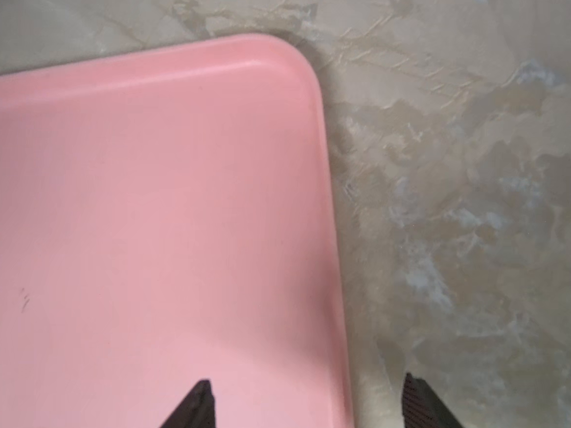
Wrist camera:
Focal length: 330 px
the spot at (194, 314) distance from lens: 15.1 cm
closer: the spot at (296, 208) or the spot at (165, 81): the spot at (296, 208)
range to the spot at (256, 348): 14.4 cm
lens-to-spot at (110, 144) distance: 17.5 cm
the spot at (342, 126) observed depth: 15.7 cm
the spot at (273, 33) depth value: 17.4 cm
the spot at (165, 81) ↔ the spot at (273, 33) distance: 6.1 cm
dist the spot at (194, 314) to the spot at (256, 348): 3.1 cm
